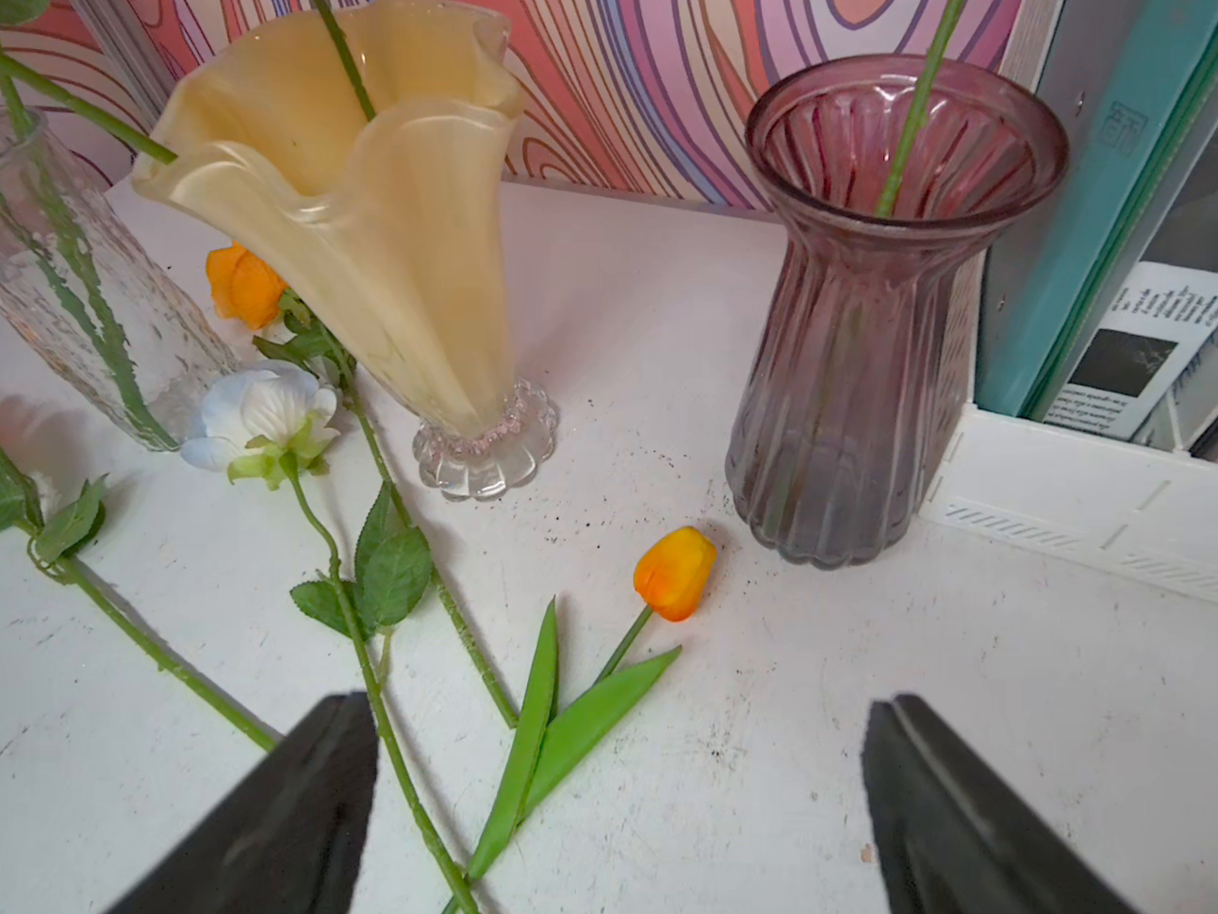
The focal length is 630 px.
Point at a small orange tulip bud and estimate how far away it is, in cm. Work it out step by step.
Position in the image: (678, 563)
Edge pixels: (644, 555), (705, 586)
Span in pixels = √((705 - 644)² + (586 - 555)²) = 68 px
True span ≈ 3.4 cm
Depth = focal length × true span / span in pixels = 630 × 3.4 / 68 = 31.5 cm
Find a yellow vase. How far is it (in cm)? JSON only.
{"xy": [364, 205], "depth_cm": 21.6}
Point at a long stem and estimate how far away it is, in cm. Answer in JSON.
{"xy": [402, 771], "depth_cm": 29.5}
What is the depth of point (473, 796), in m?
0.294
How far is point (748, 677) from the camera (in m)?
0.314
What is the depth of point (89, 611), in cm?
37.1
